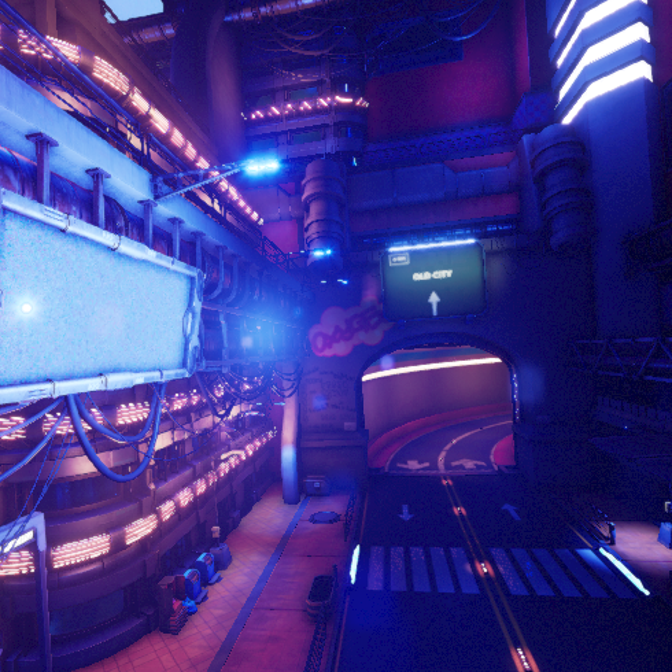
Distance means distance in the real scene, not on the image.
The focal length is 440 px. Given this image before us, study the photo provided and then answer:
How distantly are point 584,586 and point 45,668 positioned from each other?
20.9 m

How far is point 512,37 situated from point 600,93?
16.2m

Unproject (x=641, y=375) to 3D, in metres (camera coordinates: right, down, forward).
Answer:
(15.60, 2.08, 23.64)

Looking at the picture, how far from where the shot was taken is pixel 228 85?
1679 inches

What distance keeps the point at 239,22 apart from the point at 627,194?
37.8 metres

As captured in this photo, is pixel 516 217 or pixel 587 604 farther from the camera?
pixel 516 217

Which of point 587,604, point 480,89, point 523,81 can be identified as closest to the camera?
point 587,604

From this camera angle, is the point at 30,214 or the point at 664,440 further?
the point at 664,440

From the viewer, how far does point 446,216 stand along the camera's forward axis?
3675cm

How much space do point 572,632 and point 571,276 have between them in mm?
24324

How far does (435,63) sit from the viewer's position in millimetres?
45927

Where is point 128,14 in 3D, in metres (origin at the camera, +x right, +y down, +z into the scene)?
(-20.32, -31.19, 42.57)

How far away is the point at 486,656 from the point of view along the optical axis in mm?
15607

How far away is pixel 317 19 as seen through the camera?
4628 centimetres

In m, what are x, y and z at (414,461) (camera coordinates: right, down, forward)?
(7.54, 12.29, 42.82)

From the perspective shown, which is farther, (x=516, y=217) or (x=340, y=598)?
(x=516, y=217)

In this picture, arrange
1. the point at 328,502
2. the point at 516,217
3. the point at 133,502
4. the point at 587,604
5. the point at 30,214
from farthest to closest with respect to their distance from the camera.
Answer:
the point at 516,217
the point at 328,502
the point at 587,604
the point at 133,502
the point at 30,214

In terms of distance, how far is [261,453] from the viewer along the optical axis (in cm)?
3545

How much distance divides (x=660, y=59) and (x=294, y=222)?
26731mm

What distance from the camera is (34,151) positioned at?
8150mm

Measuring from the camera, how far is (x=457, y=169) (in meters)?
36.8

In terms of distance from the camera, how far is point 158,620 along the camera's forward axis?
57.4 feet

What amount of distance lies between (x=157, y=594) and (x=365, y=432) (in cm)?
2177
